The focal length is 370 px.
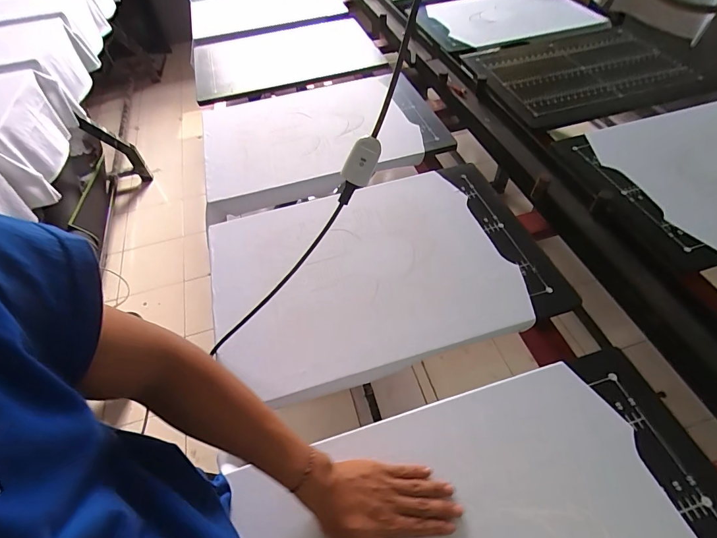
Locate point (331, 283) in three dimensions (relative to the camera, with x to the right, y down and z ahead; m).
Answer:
(-0.047, 0.026, 0.651)

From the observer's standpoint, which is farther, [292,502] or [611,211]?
[611,211]

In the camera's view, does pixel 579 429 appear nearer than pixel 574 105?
Yes

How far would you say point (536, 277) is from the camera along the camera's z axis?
2.144ft

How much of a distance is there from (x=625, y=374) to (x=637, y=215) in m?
0.330

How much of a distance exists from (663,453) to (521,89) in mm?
943

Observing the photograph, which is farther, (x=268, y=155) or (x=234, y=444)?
(x=268, y=155)

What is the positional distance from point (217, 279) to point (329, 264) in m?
0.218

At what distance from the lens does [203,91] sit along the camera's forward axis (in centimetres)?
121.6

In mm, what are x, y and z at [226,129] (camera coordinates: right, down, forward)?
(-396, -418, 1102)

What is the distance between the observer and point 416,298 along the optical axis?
63.6cm

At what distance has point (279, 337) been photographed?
59.7cm

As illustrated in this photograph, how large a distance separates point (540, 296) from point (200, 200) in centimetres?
247.9

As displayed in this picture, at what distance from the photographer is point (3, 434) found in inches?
7.39

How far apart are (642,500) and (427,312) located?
0.346 meters

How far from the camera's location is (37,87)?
140.5cm

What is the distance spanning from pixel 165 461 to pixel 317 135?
81.8 cm

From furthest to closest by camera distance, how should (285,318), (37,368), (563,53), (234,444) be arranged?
(563,53) > (285,318) > (234,444) > (37,368)

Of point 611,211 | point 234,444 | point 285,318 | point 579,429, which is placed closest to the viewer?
point 234,444

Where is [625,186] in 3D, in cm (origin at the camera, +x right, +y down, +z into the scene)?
(56.9, -17.6, 78.3)

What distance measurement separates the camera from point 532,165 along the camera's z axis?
1082 millimetres

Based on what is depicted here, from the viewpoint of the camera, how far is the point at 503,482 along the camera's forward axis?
0.454m

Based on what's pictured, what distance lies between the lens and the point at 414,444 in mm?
492
